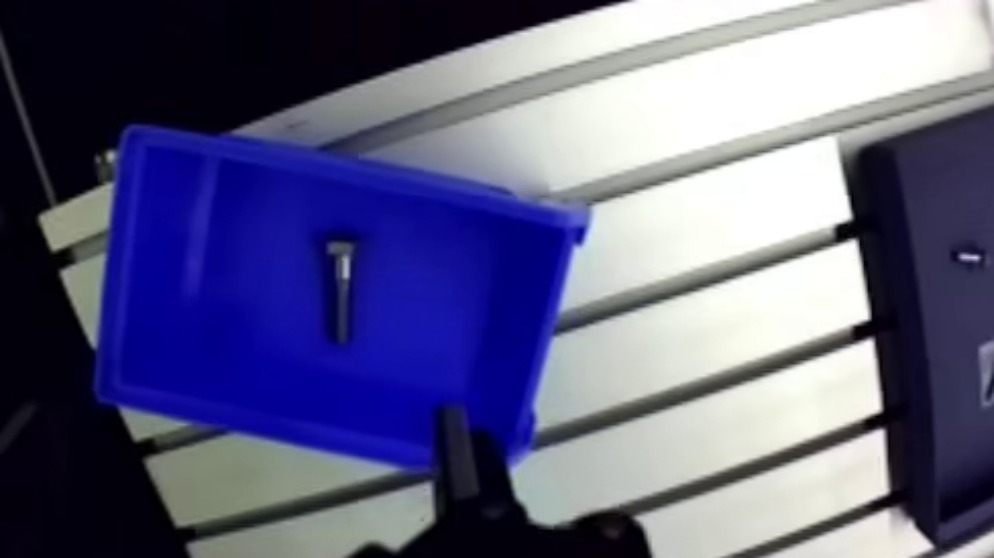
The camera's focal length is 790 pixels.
How wide must the gripper open to fit around the blue bin? Tell me briefly.

Somewhere near 10.2cm.

Tell me how long the blue bin is, end to end. Tell me briefly.

17.0cm.

Please report the distance between the lens and the blue bin. Answer in a sentence.

The blue bin sits about 33.2cm away.

